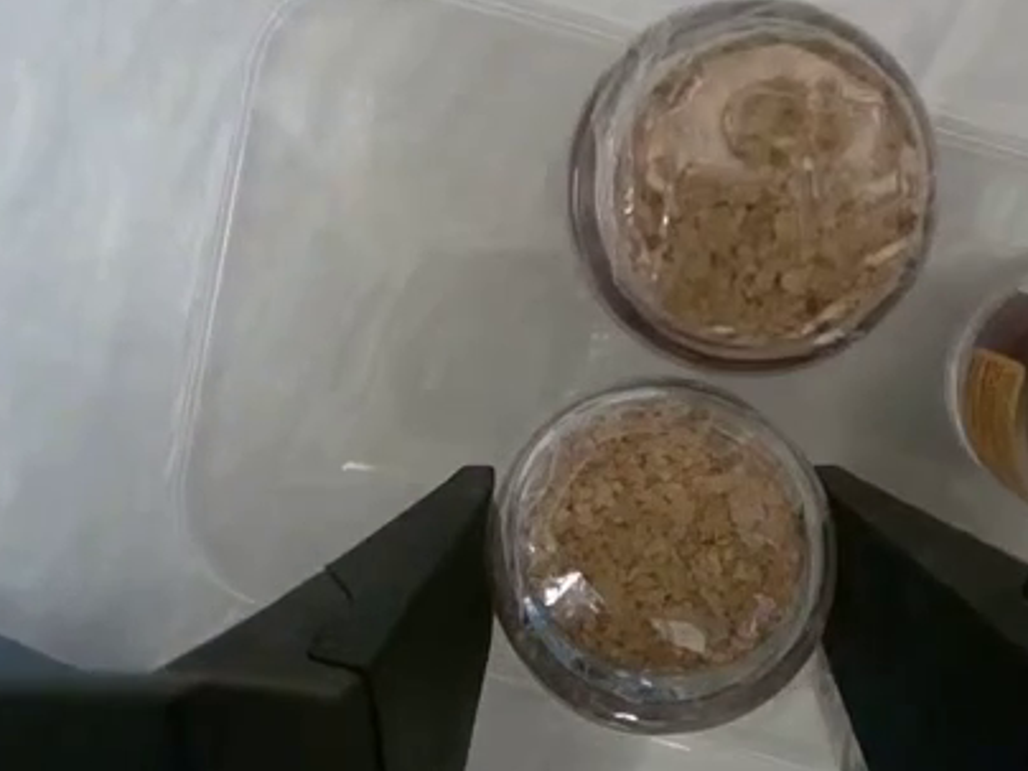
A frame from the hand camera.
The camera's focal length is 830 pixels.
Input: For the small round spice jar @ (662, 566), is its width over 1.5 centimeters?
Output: Yes
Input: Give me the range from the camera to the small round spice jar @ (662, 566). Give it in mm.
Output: ~83 millimeters
